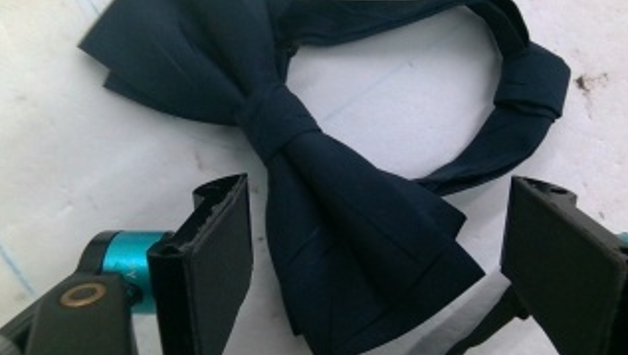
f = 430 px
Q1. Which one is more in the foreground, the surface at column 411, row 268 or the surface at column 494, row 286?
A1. surface at column 411, row 268

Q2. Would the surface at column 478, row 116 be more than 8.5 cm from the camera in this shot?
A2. yes

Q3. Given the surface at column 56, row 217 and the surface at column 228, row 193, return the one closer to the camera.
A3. surface at column 228, row 193

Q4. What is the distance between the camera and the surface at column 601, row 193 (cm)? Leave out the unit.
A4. 13.5

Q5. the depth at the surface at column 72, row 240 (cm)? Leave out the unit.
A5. 12.0

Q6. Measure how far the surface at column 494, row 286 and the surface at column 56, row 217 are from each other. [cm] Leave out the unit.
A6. 12.8

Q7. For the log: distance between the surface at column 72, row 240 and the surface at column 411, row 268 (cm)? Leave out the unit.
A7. 9.3

